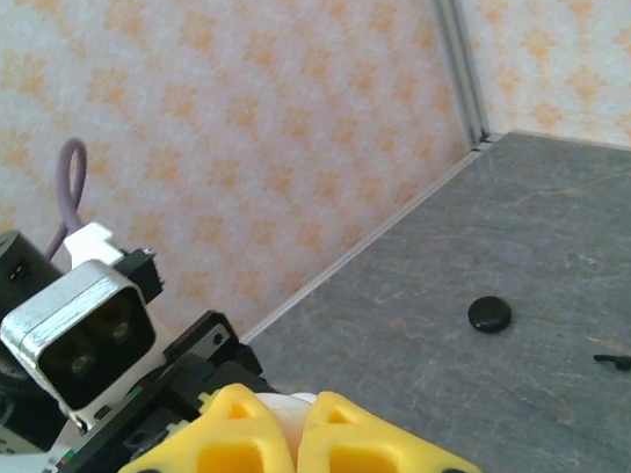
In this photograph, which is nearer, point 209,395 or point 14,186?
point 209,395

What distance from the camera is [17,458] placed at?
15.57 inches

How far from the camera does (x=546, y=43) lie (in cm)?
70.4

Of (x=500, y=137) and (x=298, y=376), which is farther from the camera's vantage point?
(x=500, y=137)

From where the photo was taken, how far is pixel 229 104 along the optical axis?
668mm

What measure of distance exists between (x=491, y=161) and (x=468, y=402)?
467 mm

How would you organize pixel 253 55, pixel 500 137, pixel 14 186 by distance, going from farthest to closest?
pixel 500 137 > pixel 253 55 > pixel 14 186

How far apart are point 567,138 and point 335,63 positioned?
40.6cm

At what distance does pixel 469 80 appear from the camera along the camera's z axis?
851 millimetres

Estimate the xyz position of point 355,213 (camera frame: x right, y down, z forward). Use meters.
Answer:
(0.074, -0.042, 0.851)

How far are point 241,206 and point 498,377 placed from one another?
17.45 inches

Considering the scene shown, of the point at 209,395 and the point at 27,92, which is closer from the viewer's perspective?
the point at 209,395

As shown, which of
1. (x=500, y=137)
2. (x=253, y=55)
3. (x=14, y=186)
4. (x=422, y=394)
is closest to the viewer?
(x=422, y=394)

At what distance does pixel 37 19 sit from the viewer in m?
0.52

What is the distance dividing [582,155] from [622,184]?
0.10 metres

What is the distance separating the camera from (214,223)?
71.4cm

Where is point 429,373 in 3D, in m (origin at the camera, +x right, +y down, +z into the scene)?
(0.135, 0.163, 0.537)

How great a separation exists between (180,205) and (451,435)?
47.7 cm

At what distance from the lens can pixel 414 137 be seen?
2.834 feet

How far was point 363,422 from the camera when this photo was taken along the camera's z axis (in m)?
0.08

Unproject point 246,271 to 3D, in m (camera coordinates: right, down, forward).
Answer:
(-0.119, 0.061, 0.772)

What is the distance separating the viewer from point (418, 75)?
82.3 centimetres

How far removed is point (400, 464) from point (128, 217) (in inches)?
25.40
